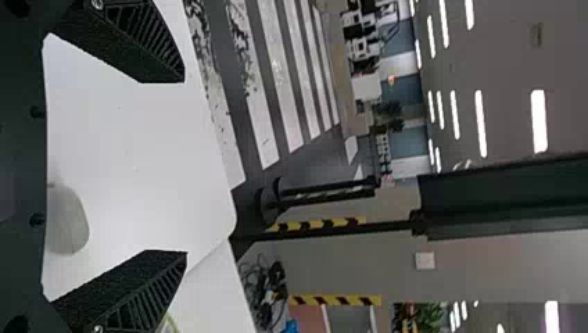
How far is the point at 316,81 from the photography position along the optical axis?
4.856 meters

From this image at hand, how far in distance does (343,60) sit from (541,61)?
4330 mm

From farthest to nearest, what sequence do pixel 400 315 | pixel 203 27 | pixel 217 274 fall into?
pixel 400 315 > pixel 203 27 > pixel 217 274

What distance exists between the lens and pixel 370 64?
9.889 metres

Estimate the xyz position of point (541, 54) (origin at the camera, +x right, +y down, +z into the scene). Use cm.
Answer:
(259.2, -118.0, 318.9)

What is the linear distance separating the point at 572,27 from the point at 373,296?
2904 mm

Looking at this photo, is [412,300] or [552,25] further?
[552,25]

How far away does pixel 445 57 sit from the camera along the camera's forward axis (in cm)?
788.1

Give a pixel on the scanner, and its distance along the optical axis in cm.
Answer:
[68, 218], 25.3 cm

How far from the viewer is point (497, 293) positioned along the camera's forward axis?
2.049 metres

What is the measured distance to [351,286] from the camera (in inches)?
92.73

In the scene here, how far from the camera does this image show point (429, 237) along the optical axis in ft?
4.881

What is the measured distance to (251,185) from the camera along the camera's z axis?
234.3cm

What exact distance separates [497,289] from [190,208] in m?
2.307

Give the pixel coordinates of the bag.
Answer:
[171,322]

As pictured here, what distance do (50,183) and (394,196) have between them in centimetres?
260.9

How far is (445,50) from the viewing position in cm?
778.0

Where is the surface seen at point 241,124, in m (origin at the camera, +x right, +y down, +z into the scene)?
(-0.439, -0.317, 2.331)

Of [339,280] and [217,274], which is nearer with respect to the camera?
[217,274]
